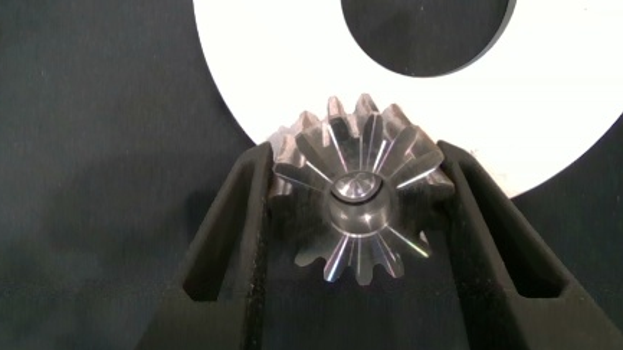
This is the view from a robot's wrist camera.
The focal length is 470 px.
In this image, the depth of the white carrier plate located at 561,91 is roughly 14 centimeters.
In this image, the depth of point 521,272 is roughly 9 centimeters.
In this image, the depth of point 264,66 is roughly 14 centimeters.
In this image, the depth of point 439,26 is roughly 14 centimeters.
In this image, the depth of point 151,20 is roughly 15 centimeters.
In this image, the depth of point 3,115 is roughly 16 centimeters.
